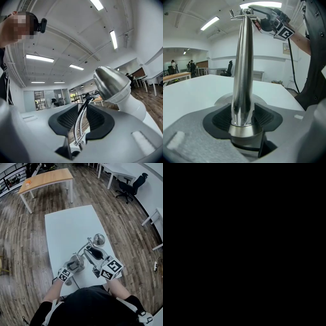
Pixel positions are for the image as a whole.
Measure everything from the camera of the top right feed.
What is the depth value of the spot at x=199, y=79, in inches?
Approximately 15.7 inches.
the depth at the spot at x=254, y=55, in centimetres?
Approximately 210.7 centimetres.
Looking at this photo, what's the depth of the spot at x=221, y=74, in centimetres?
Approximately 233.6 centimetres.
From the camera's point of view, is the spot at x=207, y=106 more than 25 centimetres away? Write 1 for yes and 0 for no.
0
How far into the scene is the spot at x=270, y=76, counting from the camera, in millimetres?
Approximately 2205 millimetres.
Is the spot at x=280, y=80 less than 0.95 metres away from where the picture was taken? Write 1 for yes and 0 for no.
0
